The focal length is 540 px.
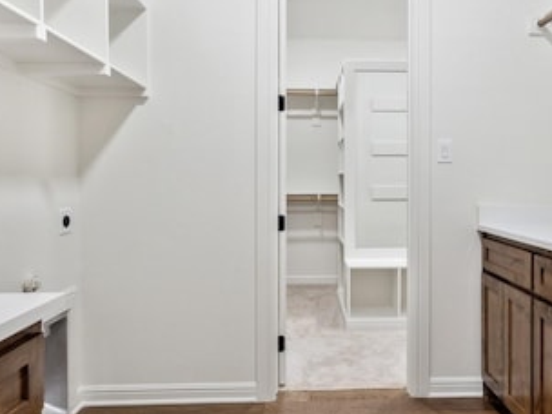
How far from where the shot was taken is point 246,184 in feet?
8.21

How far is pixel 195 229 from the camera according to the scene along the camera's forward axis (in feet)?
8.31

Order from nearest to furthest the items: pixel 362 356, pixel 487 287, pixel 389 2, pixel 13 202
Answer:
pixel 13 202 → pixel 487 287 → pixel 362 356 → pixel 389 2

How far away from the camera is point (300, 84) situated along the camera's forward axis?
510 cm

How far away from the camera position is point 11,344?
0.96 meters

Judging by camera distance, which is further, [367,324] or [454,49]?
[367,324]

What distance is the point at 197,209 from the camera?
8.30ft

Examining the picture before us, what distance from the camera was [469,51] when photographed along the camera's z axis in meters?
2.42

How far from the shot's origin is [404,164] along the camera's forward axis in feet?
13.2

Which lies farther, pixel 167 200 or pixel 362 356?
pixel 362 356

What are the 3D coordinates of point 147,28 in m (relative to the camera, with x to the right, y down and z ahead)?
(-0.56, -0.80, 2.46)

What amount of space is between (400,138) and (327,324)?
146 centimetres

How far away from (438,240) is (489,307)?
14.5 inches

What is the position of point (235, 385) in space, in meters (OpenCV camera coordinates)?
(-0.17, 0.80, 2.56)

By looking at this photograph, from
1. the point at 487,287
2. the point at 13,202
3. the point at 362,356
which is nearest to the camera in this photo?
the point at 13,202

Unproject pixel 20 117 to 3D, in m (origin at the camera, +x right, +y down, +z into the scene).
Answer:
(-0.88, -0.32, 2.00)

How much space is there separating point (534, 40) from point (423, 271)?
120 cm

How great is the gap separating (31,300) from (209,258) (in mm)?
1510

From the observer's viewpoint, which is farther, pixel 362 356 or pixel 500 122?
pixel 362 356

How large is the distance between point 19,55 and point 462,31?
181 centimetres

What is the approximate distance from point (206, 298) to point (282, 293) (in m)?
0.35

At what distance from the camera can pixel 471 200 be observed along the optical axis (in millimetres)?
2454

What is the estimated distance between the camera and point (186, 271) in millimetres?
2549
